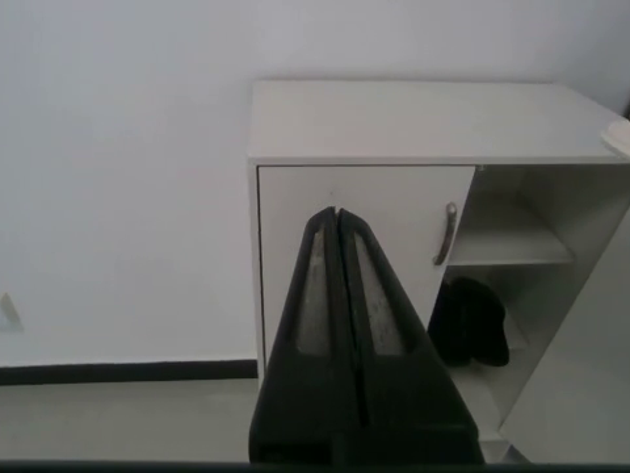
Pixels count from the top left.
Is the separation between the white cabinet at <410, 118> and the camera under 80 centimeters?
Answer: yes
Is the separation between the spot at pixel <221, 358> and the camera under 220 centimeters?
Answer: yes
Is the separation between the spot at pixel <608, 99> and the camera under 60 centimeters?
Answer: no
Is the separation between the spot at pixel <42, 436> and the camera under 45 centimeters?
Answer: no
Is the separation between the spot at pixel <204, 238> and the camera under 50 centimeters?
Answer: no
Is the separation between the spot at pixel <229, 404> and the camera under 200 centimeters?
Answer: yes
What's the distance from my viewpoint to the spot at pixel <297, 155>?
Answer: approximately 46.1 centimeters
